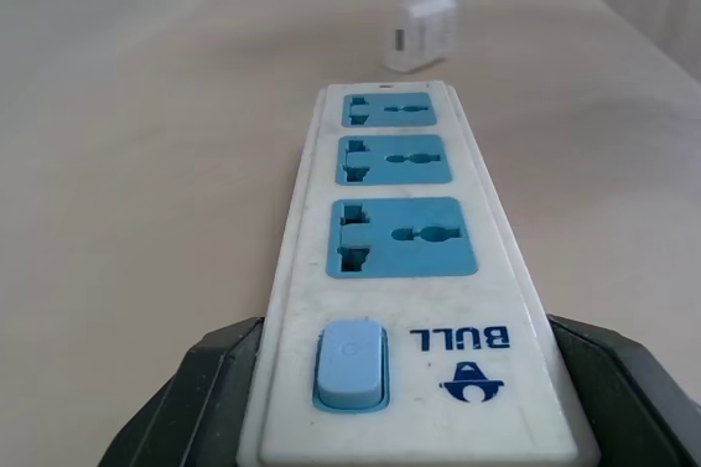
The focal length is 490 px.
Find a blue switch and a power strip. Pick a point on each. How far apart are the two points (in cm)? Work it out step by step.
Blue switch: at (352, 346), depth ≈ 8.4 cm
Power strip: at (416, 418), depth ≈ 7.7 cm
Difference in the image plane ≈ 1.5 cm
Depth difference = 8.4 - 7.7 = 0.7 cm
Distance = √(difference in the image plane² + depth difference²) = √(1.5² + 0.7²) = 1.7 cm
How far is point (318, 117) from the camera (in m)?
0.174
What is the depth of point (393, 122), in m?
0.166
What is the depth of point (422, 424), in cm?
7.6
